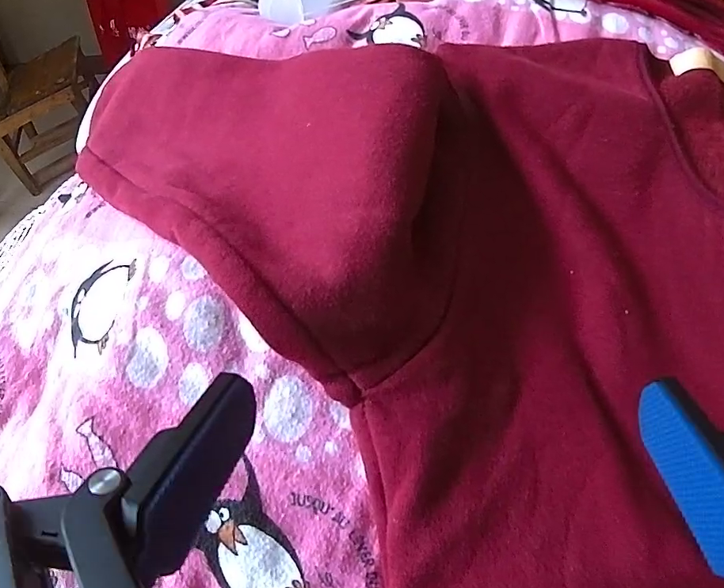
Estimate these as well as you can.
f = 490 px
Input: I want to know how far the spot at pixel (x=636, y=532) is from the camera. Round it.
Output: 6 inches
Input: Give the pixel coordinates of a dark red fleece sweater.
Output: (x=626, y=240)
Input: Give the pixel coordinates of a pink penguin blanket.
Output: (x=95, y=335)
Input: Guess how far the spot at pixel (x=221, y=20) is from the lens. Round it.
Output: 11 inches
